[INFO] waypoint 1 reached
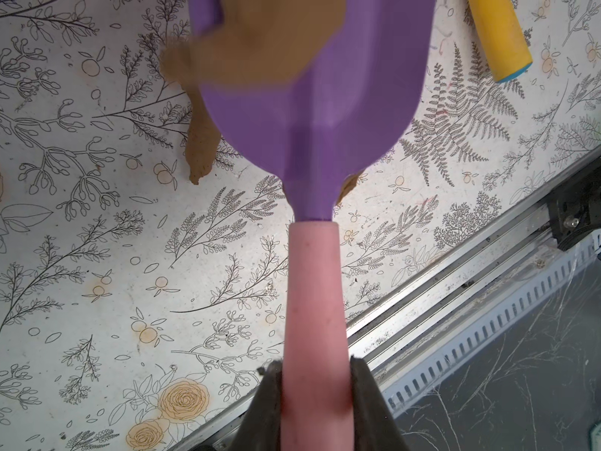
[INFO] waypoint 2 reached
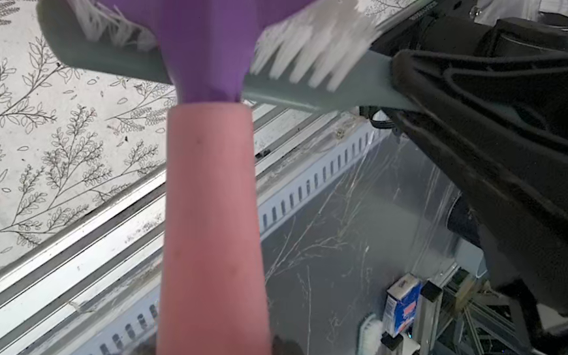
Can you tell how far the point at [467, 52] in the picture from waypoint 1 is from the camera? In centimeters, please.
21.1 cm
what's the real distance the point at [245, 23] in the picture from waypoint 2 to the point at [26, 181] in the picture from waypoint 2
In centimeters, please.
20.3 cm
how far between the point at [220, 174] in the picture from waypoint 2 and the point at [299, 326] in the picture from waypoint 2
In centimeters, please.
50.2 cm
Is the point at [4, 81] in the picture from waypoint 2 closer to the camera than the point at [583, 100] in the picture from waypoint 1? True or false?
true
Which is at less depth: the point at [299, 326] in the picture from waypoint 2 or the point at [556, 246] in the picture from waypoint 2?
the point at [556, 246] in the picture from waypoint 2
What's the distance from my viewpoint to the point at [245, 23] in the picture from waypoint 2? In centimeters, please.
8.5 cm
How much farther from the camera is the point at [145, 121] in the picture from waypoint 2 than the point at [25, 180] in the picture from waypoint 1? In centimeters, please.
10.6 cm
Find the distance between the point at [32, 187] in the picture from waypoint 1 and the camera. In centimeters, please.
16.8 cm
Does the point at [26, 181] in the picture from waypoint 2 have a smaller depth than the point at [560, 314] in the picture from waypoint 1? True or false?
true
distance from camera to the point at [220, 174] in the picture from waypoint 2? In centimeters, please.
7.9 cm
